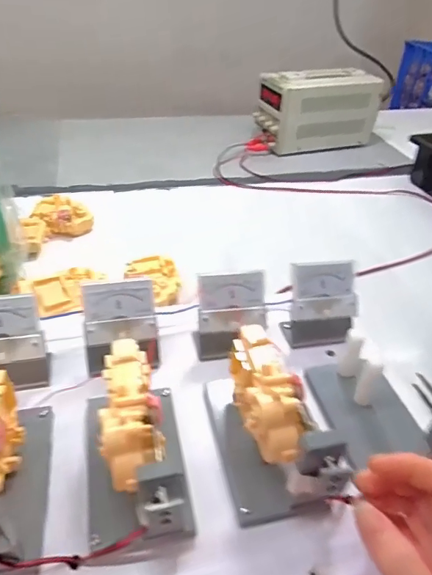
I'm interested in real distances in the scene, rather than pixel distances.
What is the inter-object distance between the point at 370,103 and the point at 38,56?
42.26 inches

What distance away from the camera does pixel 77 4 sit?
1389 millimetres

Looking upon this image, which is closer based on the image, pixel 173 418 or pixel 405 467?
pixel 405 467

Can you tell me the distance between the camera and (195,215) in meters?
0.801

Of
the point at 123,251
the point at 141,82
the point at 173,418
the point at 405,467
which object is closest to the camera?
the point at 405,467

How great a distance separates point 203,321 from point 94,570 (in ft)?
0.675

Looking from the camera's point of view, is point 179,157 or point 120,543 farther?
point 179,157

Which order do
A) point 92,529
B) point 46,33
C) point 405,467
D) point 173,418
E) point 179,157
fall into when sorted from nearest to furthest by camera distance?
point 405,467 < point 92,529 < point 173,418 < point 179,157 < point 46,33

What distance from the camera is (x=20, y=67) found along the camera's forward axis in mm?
1419

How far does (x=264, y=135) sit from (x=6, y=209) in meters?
0.675

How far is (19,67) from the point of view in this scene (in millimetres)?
1418

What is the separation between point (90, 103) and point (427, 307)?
1.392 meters

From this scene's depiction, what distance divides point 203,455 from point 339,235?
0.546m

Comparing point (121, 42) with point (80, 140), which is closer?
point (80, 140)

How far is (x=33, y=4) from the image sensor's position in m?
1.343

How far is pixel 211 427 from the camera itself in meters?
0.362

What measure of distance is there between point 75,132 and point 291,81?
50.7 centimetres

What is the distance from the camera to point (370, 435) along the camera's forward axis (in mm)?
354

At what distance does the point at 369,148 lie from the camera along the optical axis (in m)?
1.091

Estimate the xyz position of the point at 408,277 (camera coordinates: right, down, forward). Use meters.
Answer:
(0.287, -0.015, 0.656)

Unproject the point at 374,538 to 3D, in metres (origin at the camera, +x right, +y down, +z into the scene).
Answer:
(0.086, 0.136, 0.238)

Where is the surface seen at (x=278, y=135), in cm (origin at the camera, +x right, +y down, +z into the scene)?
(14.0, -34.3, 99.1)

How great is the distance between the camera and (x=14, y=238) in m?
0.525
